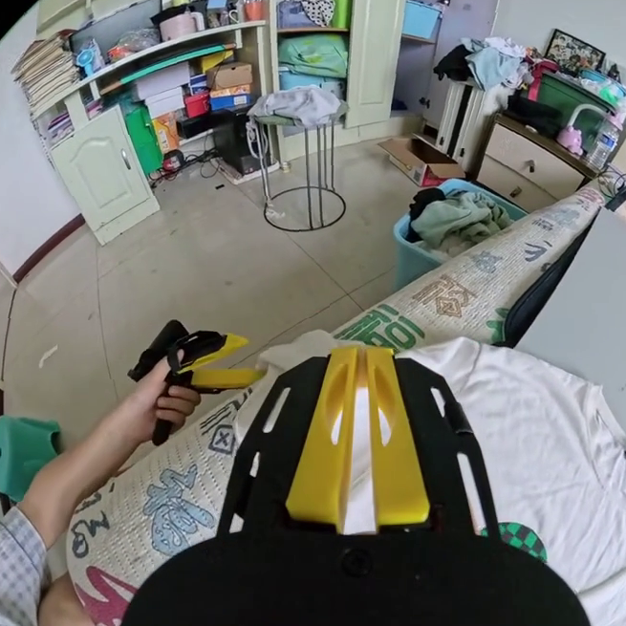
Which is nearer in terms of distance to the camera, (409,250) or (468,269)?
(468,269)

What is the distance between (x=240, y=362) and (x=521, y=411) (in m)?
0.793

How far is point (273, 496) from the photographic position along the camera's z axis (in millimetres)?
58

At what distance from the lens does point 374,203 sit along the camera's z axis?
1.339 meters

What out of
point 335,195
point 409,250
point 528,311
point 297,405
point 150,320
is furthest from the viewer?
point 335,195

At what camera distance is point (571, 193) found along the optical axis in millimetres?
828

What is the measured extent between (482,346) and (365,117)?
2009mm

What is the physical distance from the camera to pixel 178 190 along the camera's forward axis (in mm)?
1639

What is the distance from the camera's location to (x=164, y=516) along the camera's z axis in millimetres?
208

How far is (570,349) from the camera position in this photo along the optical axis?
26.9 centimetres

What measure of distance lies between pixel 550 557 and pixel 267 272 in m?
1.127

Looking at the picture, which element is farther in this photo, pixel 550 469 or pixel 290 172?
pixel 290 172

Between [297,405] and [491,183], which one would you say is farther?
[491,183]

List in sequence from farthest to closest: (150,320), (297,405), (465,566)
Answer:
(150,320) > (297,405) > (465,566)

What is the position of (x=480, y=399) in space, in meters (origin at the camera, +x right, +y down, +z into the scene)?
(0.180, 0.089, 0.243)

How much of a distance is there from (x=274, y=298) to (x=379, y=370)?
36.27 inches

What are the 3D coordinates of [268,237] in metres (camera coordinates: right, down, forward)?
(-0.208, -0.343, 1.219)

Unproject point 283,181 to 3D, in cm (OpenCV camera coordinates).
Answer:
(-19.2, -77.5, 152.5)

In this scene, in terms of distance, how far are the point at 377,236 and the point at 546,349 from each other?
3.198 ft

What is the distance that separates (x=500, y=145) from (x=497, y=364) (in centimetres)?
141.5

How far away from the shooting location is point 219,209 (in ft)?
4.643

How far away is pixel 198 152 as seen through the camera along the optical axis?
1.817 meters

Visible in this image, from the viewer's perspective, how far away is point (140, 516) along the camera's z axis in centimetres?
20.7
